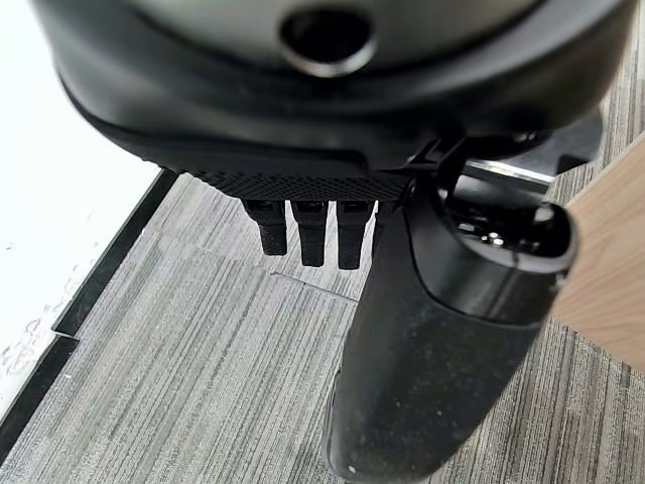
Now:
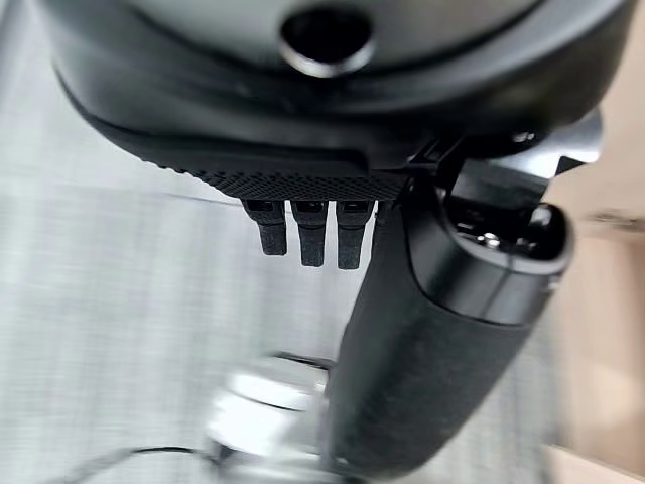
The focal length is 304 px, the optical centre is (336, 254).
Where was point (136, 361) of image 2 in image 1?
[203, 423]
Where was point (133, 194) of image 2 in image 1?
[247, 269]
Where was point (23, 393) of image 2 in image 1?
[113, 420]
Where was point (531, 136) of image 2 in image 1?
on the gripper
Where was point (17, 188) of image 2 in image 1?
[170, 247]
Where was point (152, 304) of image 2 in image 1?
[232, 372]
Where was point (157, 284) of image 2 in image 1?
[241, 355]
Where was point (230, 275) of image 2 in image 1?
[303, 364]
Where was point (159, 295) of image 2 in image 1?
[240, 366]
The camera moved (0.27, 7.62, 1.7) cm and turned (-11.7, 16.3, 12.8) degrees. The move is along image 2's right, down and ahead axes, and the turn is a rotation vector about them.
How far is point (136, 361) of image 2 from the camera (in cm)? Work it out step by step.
Match in image 1: (203, 423)
Lens distortion: small
With the camera's turn undone = (203, 423) rotated by (11.7, -16.3, -12.8) degrees = (144, 404)
Parallax in y = 404 - 361 = 43 px
Pixels from centre = 404 - 254 = 150 px
Depth = (focal length · move down - pixels from centre · move ahead) / parallax = (304 · 7.62 - 150 · 1.7) / 43 = (2316.48 - 255) / 43 = 2061.48 / 43 = 47.9 cm
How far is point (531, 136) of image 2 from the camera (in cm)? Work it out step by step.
Match in image 1: it moves with the camera, so can't triangulate
Depth by eye ≈ 5.2 cm
